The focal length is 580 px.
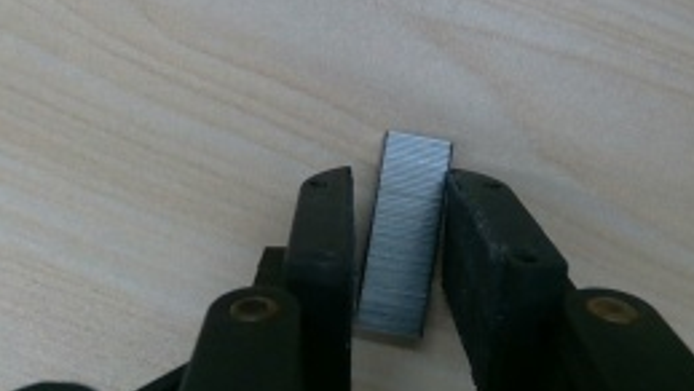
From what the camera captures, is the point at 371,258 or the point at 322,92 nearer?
the point at 371,258

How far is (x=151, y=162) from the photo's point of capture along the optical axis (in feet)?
0.369

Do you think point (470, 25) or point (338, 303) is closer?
point (338, 303)

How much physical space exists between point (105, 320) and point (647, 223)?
10.7cm

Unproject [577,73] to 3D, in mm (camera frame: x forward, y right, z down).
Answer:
(116, 46, -25)

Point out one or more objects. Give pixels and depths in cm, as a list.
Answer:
- short silver staple strip (405,223): 9.2 cm

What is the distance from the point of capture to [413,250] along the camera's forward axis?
9.2cm

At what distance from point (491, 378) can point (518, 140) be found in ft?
0.181

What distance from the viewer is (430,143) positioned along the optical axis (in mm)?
99

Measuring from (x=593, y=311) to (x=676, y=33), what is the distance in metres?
0.078

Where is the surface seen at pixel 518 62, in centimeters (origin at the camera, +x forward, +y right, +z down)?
(11.6, 3.4, -2.7)

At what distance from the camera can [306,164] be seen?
0.372 feet

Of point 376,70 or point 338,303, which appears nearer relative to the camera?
point 338,303

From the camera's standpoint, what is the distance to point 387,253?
92 mm

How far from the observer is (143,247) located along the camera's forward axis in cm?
11.2

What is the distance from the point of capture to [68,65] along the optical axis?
0.113 metres

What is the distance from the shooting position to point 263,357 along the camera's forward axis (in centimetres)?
6.1
